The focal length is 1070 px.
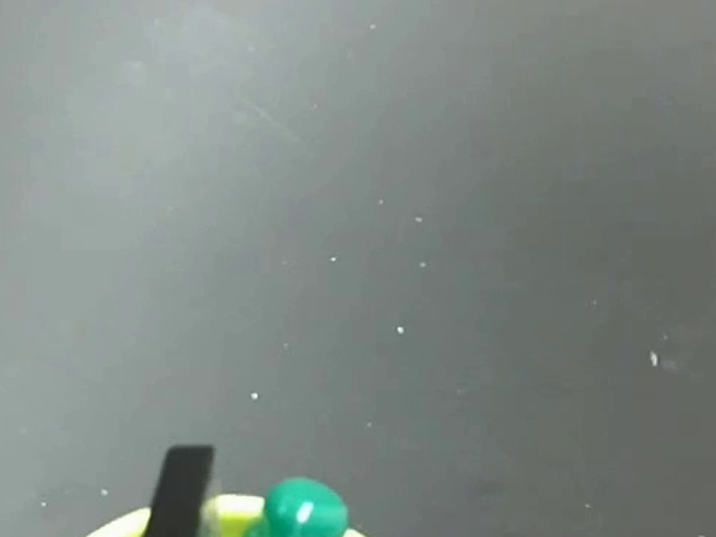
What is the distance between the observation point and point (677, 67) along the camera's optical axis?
467mm

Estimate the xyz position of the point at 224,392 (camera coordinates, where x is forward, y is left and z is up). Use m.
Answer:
(0.299, 0.038, -0.035)

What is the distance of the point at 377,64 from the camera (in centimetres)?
39.6

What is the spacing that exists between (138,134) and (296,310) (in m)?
0.07

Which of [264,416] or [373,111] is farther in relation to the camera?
[373,111]

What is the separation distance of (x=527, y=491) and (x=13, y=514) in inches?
5.96

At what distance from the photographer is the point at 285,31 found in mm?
387

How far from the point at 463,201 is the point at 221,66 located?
95 millimetres

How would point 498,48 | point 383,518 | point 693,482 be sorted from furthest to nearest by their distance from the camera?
point 498,48 → point 693,482 → point 383,518

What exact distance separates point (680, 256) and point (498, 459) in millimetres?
128

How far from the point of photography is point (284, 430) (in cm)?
30.0

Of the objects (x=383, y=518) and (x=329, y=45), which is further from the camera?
(x=329, y=45)

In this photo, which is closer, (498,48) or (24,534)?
(24,534)

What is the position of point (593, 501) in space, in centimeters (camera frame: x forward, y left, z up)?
(33.0, -7.3, -7.2)

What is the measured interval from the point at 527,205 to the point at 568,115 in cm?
5.5

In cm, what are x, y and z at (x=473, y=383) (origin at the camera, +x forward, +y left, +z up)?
(33.6, -3.6, -3.6)

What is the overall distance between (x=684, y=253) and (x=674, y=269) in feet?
0.04

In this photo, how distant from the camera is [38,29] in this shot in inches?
13.52

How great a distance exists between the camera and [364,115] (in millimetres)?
380

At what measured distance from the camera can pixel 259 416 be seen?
30.0 centimetres

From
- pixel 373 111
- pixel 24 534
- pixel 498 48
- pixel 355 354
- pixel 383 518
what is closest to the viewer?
pixel 24 534

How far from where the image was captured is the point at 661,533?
0.33 metres

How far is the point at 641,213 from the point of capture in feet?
1.34
